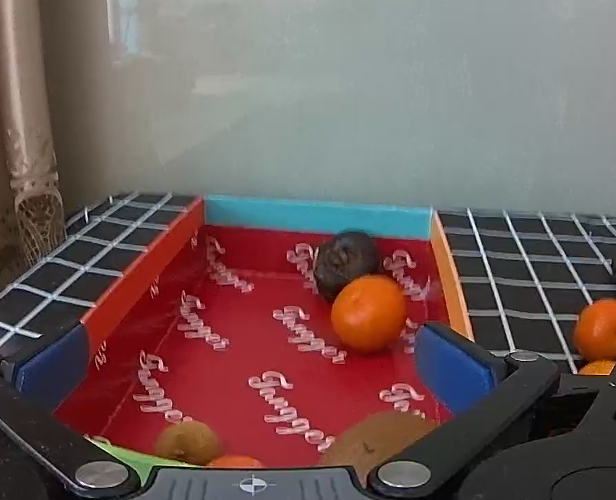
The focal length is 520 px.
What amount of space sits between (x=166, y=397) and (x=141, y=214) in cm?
27.8

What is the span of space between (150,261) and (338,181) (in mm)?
319

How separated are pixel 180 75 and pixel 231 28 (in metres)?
0.080

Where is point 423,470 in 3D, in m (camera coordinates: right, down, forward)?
(0.017, 0.031, 0.066)

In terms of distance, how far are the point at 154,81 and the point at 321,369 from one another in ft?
1.356

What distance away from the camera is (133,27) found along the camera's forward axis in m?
0.526

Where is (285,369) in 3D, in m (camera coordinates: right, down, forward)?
(-0.012, 0.067, 0.284)

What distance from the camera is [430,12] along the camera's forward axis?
19.00 inches

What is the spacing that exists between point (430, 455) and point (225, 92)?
20.78 inches

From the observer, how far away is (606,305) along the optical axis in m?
0.279

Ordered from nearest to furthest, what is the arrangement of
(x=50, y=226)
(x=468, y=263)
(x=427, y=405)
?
1. (x=427, y=405)
2. (x=468, y=263)
3. (x=50, y=226)

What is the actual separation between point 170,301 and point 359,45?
0.342m

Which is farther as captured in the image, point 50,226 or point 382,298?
point 50,226

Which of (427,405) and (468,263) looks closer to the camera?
(427,405)

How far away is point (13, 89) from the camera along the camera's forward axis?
48.0cm

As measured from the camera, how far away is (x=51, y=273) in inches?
14.60

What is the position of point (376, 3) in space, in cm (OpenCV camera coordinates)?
(7.6, -25.1, 48.6)

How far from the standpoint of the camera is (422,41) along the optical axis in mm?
496

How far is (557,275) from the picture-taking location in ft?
1.280

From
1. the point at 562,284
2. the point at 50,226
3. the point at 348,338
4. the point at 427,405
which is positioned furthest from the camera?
the point at 50,226

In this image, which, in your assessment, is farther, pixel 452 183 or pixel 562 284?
pixel 452 183

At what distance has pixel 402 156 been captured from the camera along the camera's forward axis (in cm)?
54.7

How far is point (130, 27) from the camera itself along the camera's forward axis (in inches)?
20.73
